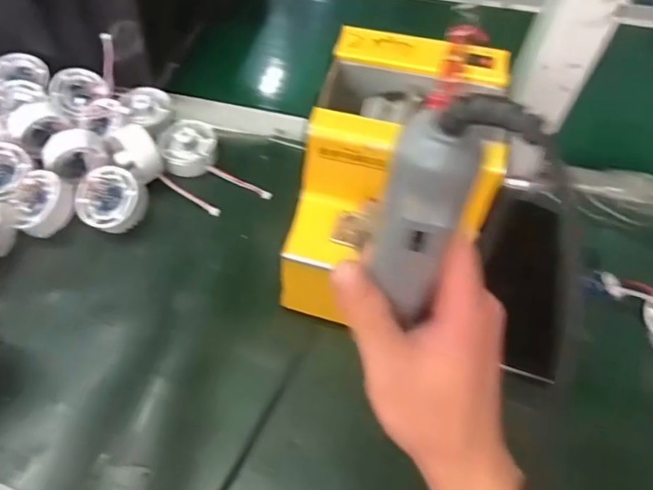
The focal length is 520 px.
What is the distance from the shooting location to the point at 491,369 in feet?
0.884

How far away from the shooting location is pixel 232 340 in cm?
40.0

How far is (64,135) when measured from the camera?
443mm

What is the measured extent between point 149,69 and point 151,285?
23.5 cm

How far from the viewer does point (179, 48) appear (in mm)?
581

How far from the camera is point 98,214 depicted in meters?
0.428

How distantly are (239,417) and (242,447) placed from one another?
0.72 inches

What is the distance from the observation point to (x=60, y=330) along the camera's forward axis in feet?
1.349

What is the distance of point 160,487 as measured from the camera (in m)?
0.340

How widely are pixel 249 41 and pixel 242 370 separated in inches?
24.25

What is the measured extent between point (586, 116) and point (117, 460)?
41.11 inches

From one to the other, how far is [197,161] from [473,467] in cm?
33.8

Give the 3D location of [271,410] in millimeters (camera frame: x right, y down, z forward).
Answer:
(-41, 111, 379)

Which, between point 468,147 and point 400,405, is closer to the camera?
point 468,147

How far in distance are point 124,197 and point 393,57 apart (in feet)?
0.812

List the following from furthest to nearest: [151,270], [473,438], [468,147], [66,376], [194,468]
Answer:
1. [151,270]
2. [66,376]
3. [194,468]
4. [473,438]
5. [468,147]

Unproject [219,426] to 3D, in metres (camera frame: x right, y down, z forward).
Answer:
(-0.074, 0.119, 0.367)

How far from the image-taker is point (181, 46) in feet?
1.924

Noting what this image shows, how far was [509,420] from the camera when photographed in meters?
0.468

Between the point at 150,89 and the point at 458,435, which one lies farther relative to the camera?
the point at 150,89

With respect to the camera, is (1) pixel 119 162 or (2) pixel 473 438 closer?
(2) pixel 473 438

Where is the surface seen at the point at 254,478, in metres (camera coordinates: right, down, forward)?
(-0.049, 0.145, 0.356)

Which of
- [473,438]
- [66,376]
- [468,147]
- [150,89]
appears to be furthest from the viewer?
[150,89]
